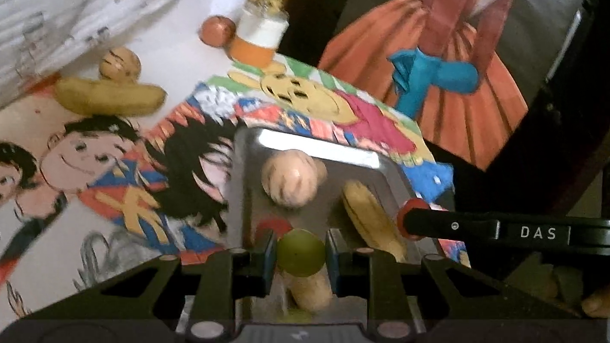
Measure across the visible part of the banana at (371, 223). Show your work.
Actual span ≈ 2.9 cm
Endpoints: (359, 233), (386, 213)
Apparent span = √((386 - 359)² + (233 - 213)²) = 34 px
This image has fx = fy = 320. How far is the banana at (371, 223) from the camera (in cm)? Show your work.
Depth = focal length × actual span / apparent span = 320 × 2.9 / 34 = 27.3 cm
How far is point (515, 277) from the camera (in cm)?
70.1
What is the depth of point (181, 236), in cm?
21.1
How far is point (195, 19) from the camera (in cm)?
52.8
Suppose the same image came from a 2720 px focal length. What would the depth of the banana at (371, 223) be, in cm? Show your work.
Depth = focal length × actual span / apparent span = 2720 × 2.9 / 34 = 232.0 cm
